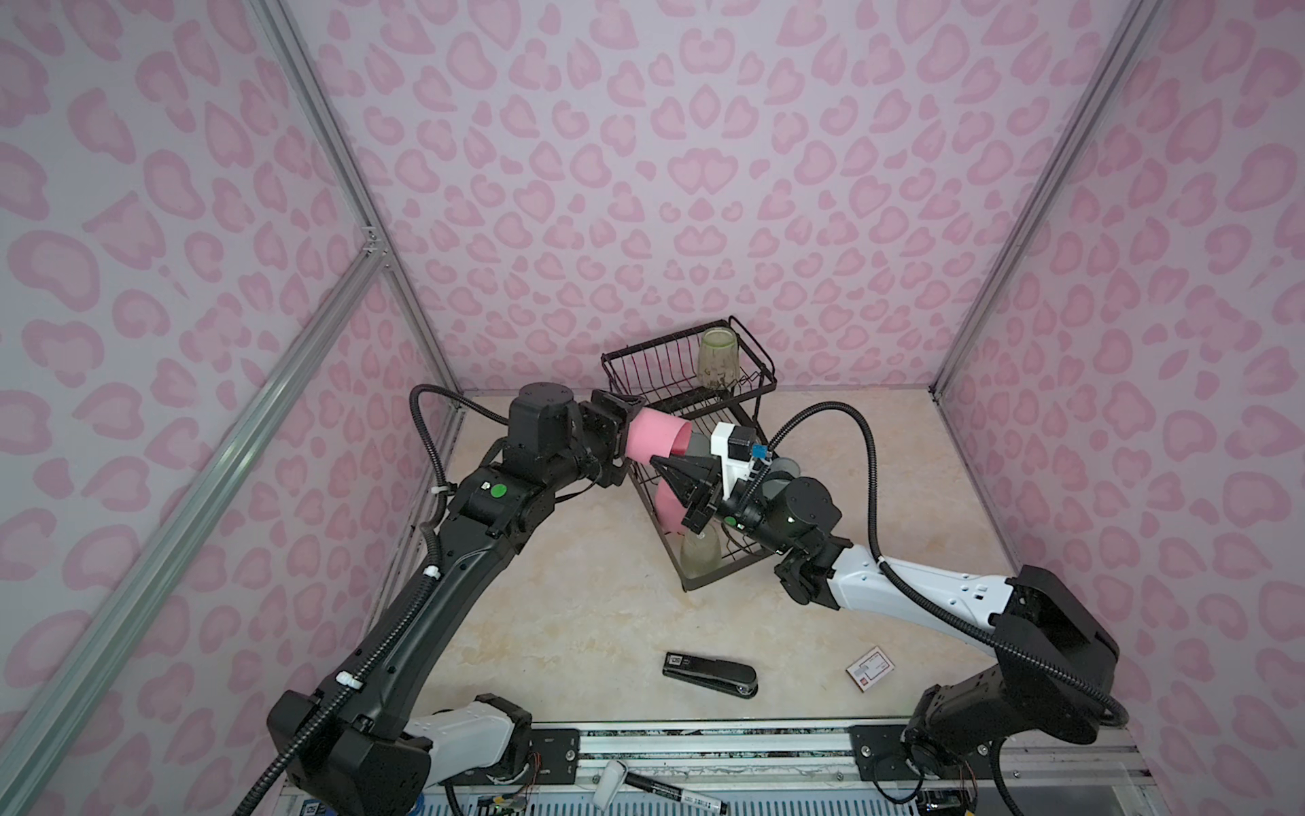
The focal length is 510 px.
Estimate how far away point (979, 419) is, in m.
1.130
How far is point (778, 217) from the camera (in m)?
0.946
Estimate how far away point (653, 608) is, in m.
0.896
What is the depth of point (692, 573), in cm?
88.0
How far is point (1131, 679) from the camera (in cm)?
76.6
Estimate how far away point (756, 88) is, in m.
0.797
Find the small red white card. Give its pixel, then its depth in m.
(873, 666), 0.822 m
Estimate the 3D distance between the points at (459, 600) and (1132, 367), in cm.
97.3
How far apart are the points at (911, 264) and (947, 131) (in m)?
0.241
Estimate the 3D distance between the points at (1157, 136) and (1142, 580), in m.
0.633
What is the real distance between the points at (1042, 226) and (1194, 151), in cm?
26.4
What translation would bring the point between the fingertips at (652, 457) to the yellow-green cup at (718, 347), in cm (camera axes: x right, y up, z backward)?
10.9, 18.6, -25.2
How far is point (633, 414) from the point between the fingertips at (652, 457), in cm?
6.4
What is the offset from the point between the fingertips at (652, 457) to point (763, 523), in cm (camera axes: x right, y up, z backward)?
13.7, -8.0, 3.4
